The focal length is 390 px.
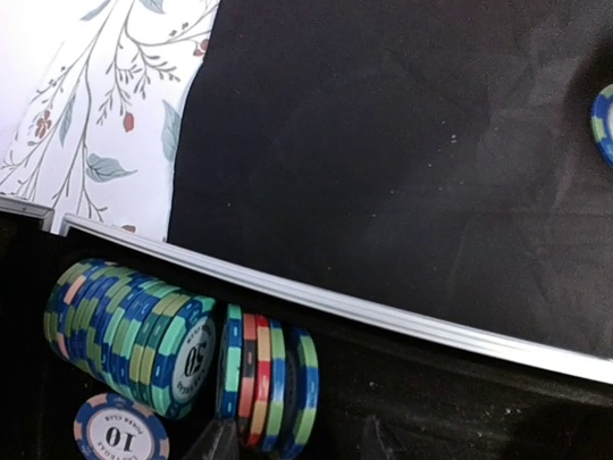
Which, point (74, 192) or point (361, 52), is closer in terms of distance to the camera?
point (361, 52)

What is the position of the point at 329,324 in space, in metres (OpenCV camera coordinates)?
(0.006, 0.025, 0.100)

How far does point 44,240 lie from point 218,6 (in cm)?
12.6

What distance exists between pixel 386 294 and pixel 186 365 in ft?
0.213

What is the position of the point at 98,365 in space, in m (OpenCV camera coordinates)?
(-0.061, 0.040, 0.098)

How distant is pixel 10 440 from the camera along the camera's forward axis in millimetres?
106

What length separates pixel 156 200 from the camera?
0.150 metres

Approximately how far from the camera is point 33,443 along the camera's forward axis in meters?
0.107

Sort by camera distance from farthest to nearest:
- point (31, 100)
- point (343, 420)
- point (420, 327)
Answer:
point (31, 100)
point (343, 420)
point (420, 327)

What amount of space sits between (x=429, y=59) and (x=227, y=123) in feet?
0.263

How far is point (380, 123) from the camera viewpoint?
0.129 metres

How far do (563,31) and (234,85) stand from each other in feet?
0.444

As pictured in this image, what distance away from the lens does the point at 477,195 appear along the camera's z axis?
4.65 inches

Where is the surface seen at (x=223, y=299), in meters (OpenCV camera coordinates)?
(-0.024, 0.020, 0.107)

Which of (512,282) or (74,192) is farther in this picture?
(74,192)

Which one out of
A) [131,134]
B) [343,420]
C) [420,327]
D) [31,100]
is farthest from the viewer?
[31,100]

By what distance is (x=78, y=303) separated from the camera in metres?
0.101

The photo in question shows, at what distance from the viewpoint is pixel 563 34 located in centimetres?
11.6

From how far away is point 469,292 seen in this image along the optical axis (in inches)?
4.51

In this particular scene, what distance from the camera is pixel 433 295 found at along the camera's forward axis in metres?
0.117

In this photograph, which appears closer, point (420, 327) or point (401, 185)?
point (420, 327)

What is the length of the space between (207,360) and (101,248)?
0.053 m

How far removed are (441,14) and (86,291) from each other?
0.524 feet
